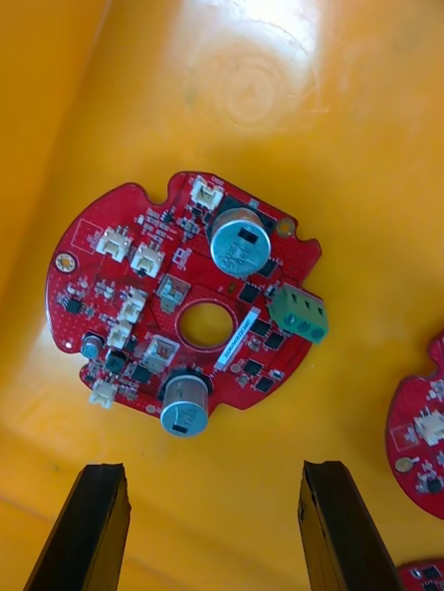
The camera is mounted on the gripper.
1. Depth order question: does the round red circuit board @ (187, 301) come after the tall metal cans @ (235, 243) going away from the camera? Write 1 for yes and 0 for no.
1
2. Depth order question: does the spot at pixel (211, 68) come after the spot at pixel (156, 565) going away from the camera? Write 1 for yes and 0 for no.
0
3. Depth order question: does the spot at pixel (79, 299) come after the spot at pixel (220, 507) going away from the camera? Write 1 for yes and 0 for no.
0
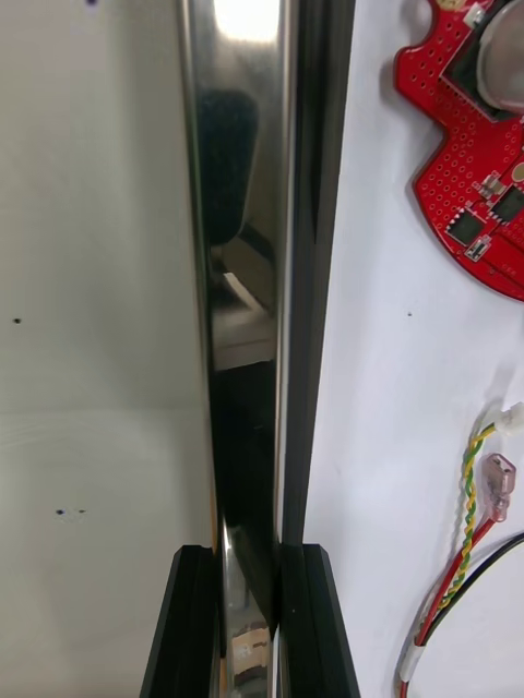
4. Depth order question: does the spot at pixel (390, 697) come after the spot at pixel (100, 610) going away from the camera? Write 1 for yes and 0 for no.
1
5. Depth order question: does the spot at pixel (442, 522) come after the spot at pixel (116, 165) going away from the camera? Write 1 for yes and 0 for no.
1
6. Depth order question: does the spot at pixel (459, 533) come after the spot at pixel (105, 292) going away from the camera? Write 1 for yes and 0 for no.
1
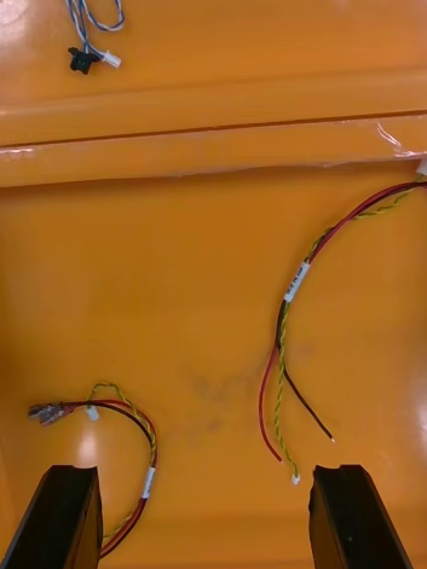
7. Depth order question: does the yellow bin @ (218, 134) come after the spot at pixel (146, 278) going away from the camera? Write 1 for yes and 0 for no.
0
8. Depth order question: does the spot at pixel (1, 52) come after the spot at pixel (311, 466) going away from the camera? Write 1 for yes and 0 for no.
0
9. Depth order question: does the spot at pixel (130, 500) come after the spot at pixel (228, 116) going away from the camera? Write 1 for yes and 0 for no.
1
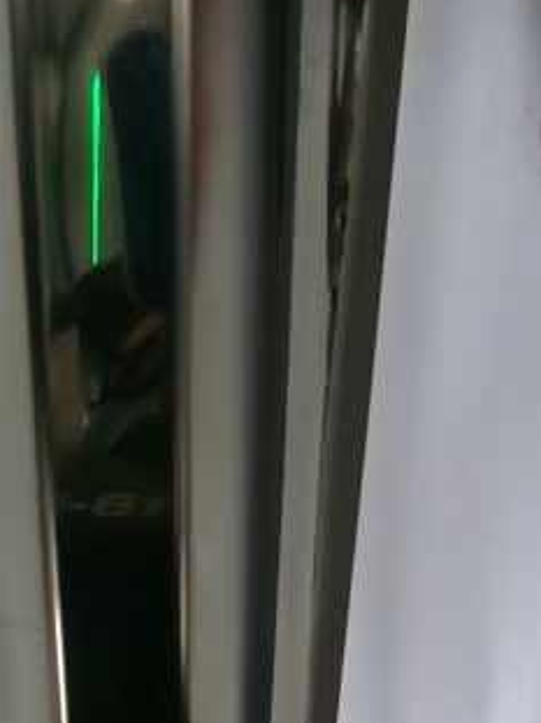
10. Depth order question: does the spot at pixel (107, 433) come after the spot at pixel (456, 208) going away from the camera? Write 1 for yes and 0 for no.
0
